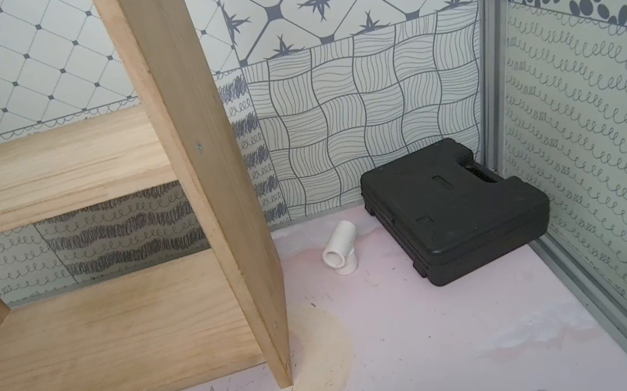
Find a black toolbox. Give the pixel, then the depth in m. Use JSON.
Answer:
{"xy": [455, 214], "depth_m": 0.499}

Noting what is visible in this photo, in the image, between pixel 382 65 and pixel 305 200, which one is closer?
pixel 382 65

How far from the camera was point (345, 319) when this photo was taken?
1.612 feet

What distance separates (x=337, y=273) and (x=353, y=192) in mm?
198

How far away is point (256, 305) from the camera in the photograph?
37.2 centimetres

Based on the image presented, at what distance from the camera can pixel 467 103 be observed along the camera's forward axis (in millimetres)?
662

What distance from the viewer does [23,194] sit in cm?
31.2

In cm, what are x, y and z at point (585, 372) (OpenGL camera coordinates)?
(27.3, -16.6, -35.8)

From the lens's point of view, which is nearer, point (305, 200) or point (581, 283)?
point (581, 283)

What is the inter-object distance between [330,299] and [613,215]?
374mm

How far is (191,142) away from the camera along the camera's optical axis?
304mm

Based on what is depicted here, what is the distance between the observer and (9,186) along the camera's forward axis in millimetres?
335

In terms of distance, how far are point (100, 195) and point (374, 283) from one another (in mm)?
357

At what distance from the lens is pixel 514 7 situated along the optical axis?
0.55m

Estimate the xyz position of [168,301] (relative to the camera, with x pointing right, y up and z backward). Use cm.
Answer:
(-18.6, -12.9, -50.4)

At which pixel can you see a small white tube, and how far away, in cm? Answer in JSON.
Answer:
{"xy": [340, 249], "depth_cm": 52.3}

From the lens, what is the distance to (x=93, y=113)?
0.60 m

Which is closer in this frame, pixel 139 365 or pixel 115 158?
pixel 115 158

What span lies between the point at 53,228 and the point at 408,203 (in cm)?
60.5
